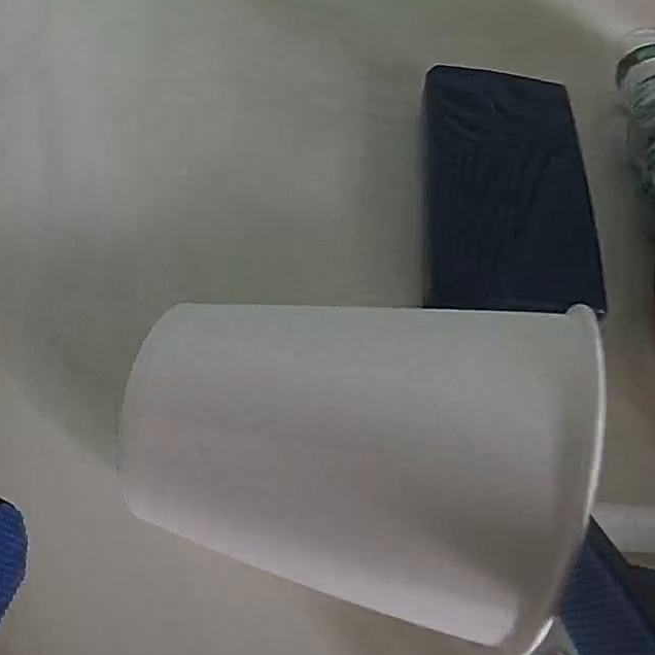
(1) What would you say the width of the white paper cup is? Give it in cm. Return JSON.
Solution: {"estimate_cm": 5.7}
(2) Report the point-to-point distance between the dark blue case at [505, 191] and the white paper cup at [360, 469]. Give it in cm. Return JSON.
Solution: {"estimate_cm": 10.4}
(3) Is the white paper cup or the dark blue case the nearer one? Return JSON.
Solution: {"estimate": "white paper cup"}
